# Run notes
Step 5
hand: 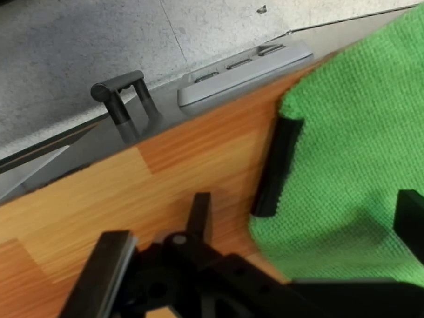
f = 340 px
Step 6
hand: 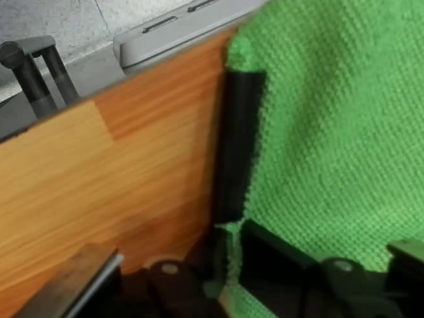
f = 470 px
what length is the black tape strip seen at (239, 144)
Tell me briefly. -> It measures roughly 5.0 cm.
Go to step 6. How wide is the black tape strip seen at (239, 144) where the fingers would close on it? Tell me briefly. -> Just about 1.3 cm.
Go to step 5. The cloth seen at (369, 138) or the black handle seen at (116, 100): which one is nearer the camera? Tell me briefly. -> I'd say the cloth.
